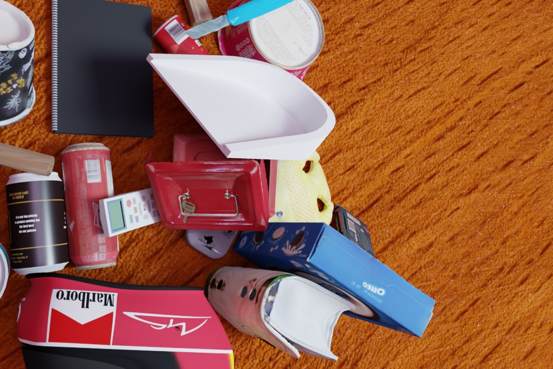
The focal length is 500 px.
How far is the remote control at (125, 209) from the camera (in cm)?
69.8
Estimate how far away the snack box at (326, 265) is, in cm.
70.9
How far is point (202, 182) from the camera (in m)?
0.64
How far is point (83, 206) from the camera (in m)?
0.65
